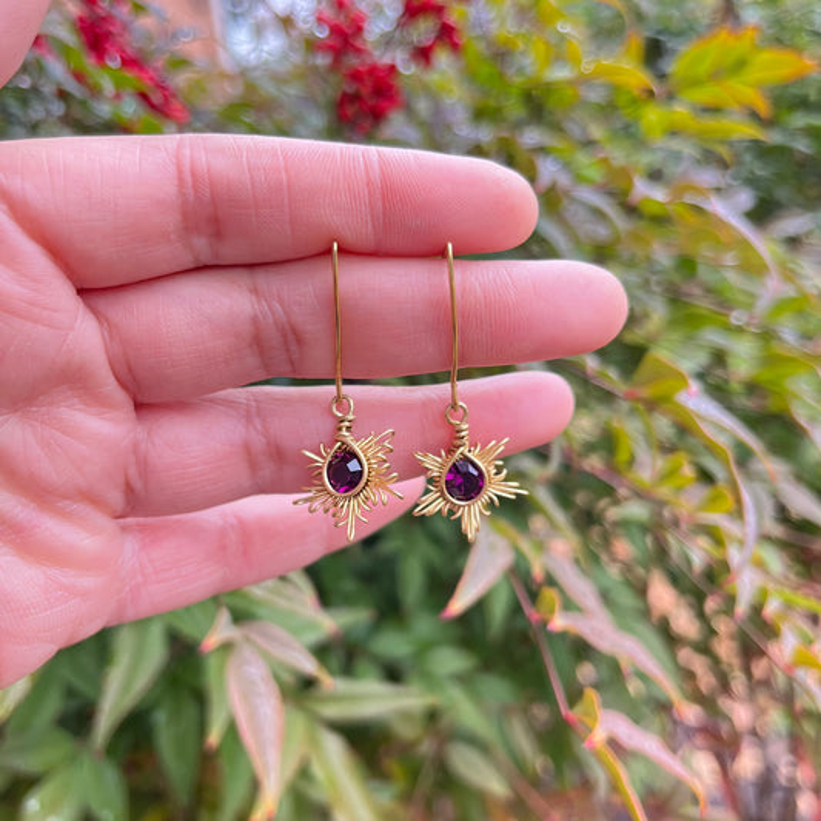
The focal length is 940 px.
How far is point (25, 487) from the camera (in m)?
0.135
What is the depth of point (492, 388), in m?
0.142
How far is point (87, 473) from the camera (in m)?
0.137
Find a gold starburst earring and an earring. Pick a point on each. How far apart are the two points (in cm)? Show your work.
Gold starburst earring: pixel (347, 455), depth ≈ 13.9 cm
Earring: pixel (462, 458), depth ≈ 14.0 cm
Difference across the image ≈ 1.7 cm
Depth difference = 14.0 - 13.9 = 0.1 cm
Total distance = sqrt(difference across the image^2 + depth difference^2) = sqrt(1.7^2 + 0.1^2) = 1.7 cm
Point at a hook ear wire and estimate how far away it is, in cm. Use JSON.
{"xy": [455, 345], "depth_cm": 13.4}
